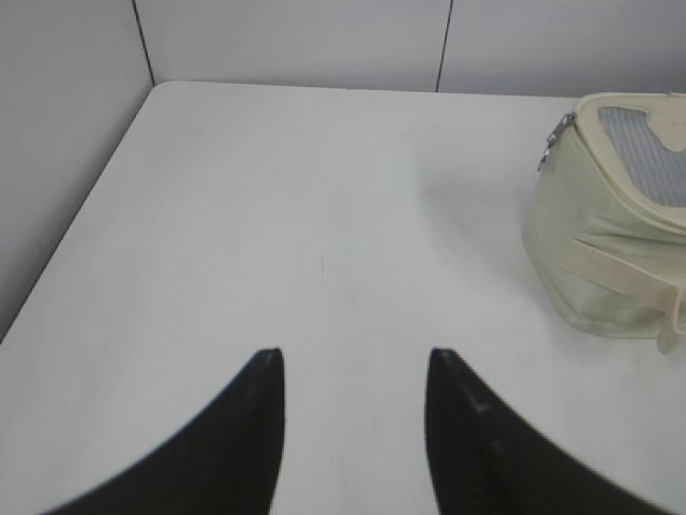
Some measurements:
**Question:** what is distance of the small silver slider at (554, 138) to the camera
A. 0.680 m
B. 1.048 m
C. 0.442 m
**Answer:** C

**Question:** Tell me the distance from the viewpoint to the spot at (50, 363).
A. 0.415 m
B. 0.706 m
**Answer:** A

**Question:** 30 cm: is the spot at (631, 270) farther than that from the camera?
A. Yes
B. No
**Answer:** A

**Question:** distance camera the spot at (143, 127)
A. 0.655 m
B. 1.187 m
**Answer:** A

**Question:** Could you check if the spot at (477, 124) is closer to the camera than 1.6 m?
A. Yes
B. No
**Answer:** A

